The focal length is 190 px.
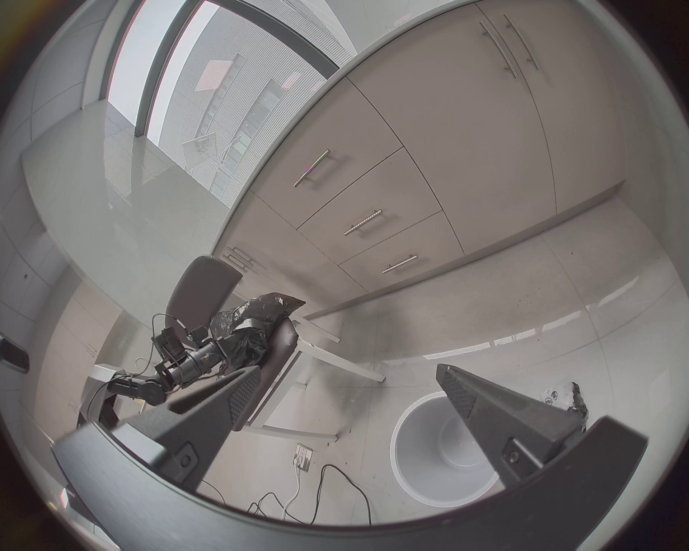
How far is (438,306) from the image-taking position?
697mm

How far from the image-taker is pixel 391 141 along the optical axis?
0.386 m

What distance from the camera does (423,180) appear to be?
444 millimetres

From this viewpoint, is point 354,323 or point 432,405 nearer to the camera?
point 432,405

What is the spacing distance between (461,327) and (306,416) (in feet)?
2.725

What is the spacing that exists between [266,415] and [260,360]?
192mm

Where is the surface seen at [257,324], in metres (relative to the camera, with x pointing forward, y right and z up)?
(0.449, -0.225, -0.128)

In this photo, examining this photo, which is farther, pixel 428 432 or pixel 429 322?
pixel 429 322

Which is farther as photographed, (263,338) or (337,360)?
(337,360)

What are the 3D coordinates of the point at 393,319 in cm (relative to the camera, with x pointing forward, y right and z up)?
(82.5, 22.7, -20.3)

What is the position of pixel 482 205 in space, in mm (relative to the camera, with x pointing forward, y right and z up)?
(451, 408, 207)

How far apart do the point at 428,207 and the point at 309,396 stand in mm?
1017

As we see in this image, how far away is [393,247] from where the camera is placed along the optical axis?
645 millimetres

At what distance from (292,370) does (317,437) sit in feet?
1.187

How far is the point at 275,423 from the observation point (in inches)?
35.34

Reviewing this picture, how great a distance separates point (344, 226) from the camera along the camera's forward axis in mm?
614

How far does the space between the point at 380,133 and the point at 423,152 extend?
11.6 centimetres

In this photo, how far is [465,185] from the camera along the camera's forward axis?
0.423 metres

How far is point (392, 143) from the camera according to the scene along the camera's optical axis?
15.32 inches

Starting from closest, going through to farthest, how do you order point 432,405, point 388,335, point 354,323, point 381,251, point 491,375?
point 432,405, point 491,375, point 381,251, point 388,335, point 354,323

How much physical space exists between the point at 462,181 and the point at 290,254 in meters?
0.669

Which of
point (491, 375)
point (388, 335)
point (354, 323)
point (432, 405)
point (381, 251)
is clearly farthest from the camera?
point (354, 323)

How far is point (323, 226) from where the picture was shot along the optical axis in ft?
2.052
